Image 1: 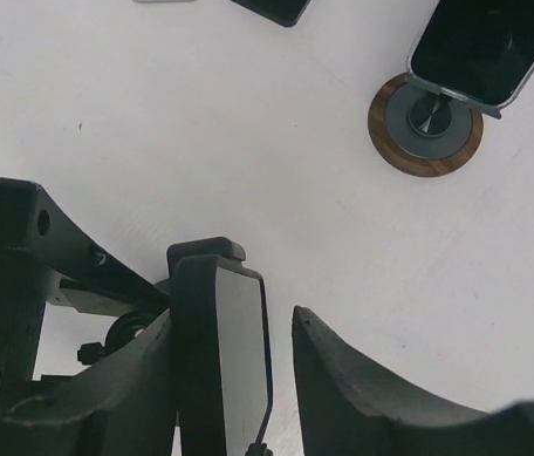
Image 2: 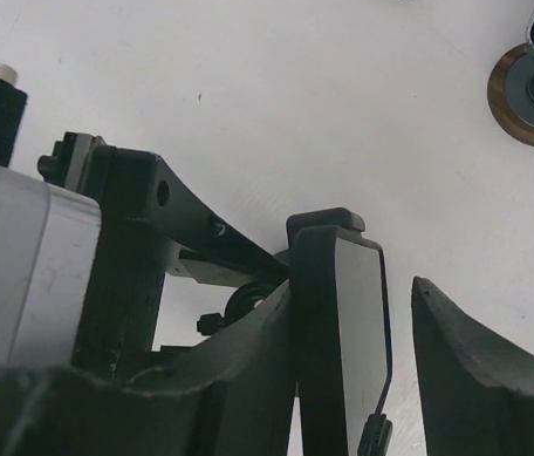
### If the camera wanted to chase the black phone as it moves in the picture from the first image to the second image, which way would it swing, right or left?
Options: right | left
right

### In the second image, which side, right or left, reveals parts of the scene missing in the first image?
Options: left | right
left

